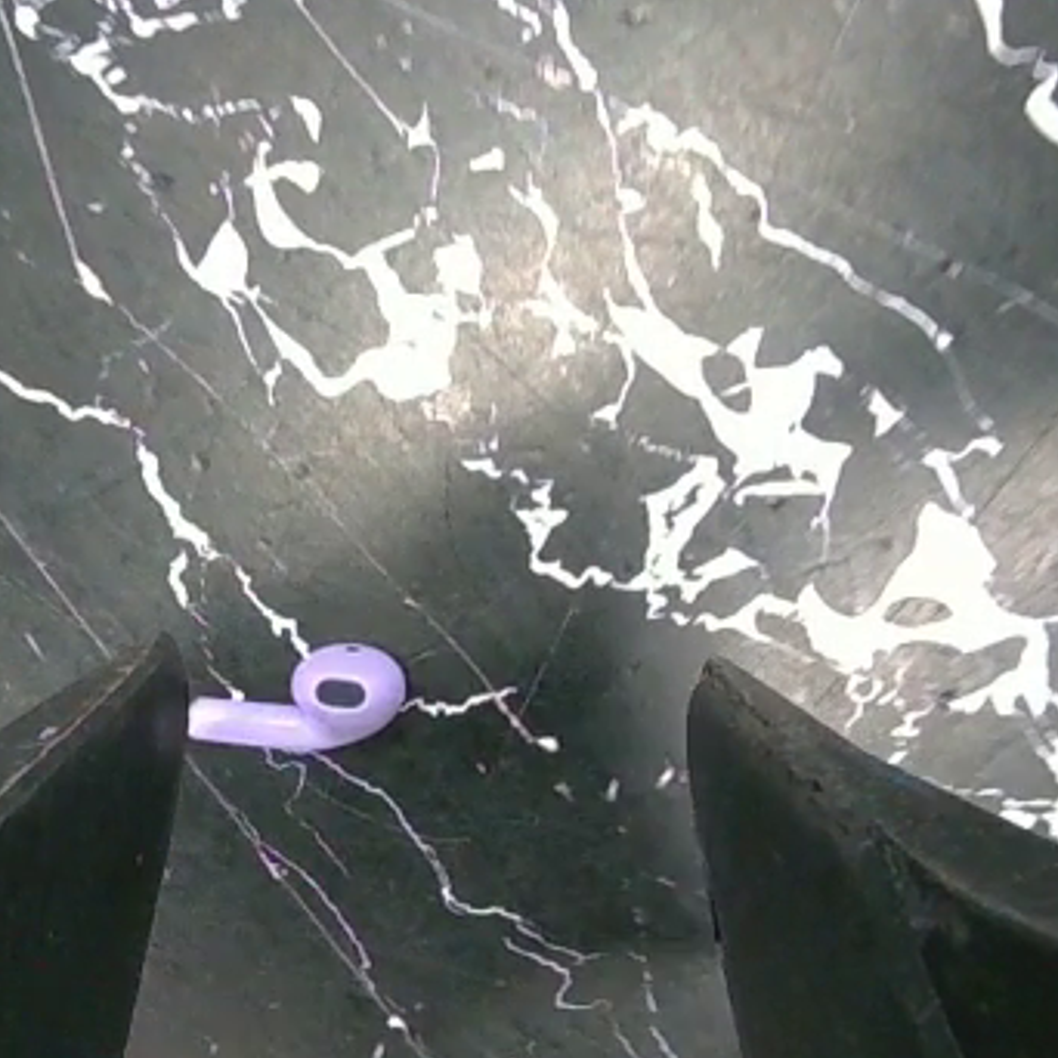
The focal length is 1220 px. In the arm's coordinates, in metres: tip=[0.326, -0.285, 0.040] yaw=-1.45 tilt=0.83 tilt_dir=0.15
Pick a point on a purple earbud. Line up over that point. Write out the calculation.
Purple earbud: pixel (348, 688)
Where the gripper would land: (439, 648)
Error right in the image ≈ -0.013 m
Error up in the image ≈ -0.005 m
Image right, in the arm's axes = (cos(yaw), sin(yaw)) = (cos(-1.45), sin(-1.45)) = (0.121, -0.993)
Image up, in the arm's axes = (-sin(yaw), cos(yaw)) = (0.993, 0.121)
Move = error right * image right + error up * image up = -0.013 * (0.121, -0.993) + (-0.005) * (0.993, 0.121) = (-0.007, 0.012) m
Goal = tip + move = (0.326, -0.285) + (-0.007, 0.012) = (0.319, -0.273) m
Distance to move = sqrt((-0.007)^2 + 0.012^2) = 0.014 m
Already lined up (within 0.02 m)? 0.014 < 0.02, so yes
